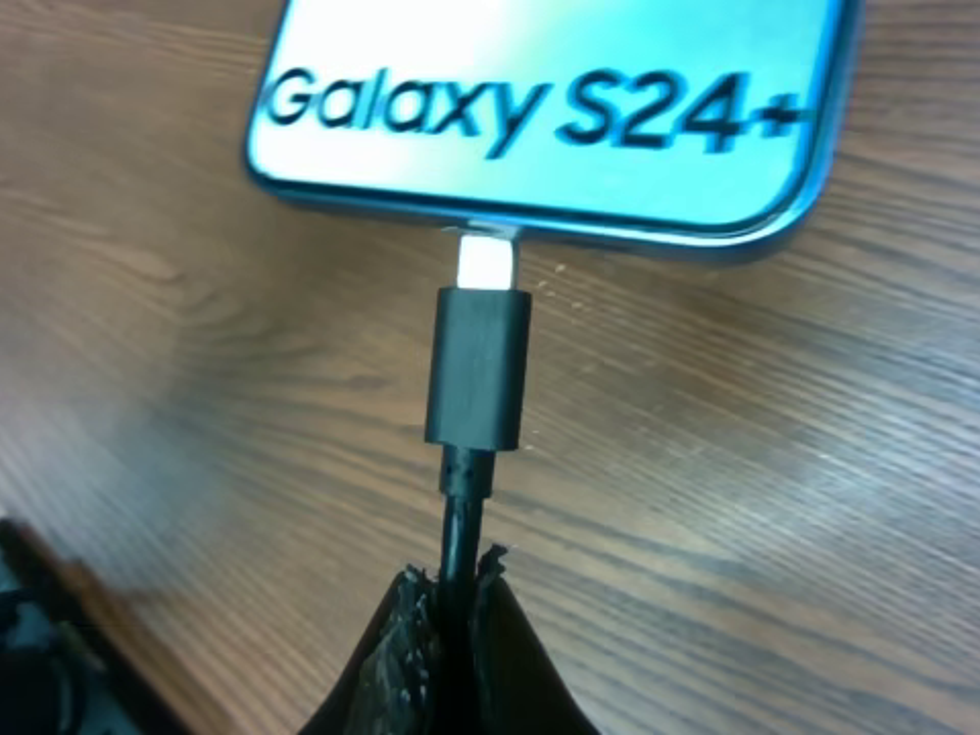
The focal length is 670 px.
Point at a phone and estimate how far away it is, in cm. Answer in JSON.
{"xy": [621, 123], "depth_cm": 7.2}
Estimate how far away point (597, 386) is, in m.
0.274
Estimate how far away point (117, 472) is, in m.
0.405
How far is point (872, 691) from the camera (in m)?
0.209
